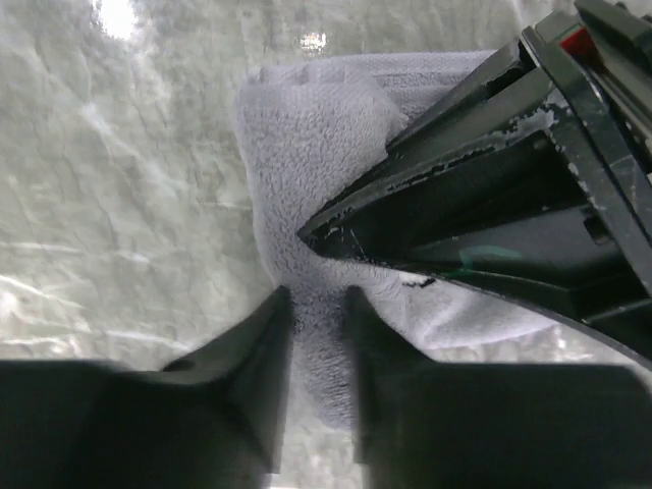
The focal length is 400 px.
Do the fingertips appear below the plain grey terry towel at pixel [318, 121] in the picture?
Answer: yes
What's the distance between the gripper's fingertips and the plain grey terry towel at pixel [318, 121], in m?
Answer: 0.063
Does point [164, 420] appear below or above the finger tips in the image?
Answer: below
